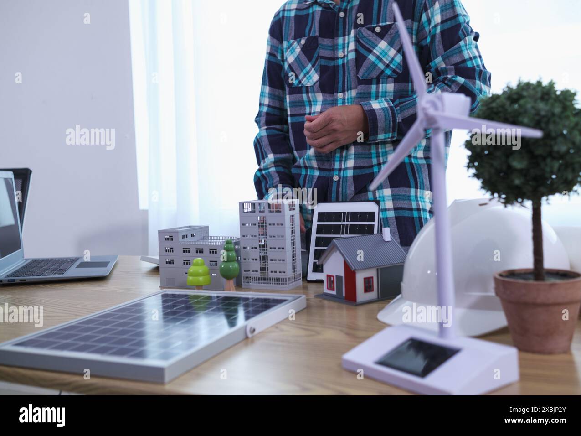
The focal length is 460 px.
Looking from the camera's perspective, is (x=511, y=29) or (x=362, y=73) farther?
(x=511, y=29)

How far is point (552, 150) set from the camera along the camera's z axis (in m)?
0.59

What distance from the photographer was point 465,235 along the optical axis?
766 mm

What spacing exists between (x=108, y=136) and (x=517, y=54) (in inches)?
95.7

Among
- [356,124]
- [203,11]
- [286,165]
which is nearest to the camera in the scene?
[356,124]

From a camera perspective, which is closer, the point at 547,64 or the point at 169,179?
the point at 547,64

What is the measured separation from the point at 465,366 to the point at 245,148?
85.0 inches

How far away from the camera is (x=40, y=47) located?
3187 millimetres

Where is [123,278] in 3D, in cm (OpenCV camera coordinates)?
(-48, 18, 134)

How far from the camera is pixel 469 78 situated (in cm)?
124

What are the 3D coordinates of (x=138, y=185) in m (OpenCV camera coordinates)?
(-0.98, -0.21, 3.01)

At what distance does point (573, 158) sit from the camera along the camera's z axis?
60 centimetres

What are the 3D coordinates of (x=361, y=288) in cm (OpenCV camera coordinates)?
(14, 14, 93)

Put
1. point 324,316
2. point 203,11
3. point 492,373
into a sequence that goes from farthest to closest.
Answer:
point 203,11
point 324,316
point 492,373

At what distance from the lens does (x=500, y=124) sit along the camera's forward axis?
569mm

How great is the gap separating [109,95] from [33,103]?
64 centimetres

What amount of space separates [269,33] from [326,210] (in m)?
0.72

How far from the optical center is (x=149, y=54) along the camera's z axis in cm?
280

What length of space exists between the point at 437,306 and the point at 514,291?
0.14 m

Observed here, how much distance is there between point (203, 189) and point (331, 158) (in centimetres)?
140

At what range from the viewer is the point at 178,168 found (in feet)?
8.93

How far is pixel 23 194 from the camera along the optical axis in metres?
1.69

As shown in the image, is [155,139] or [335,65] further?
[155,139]
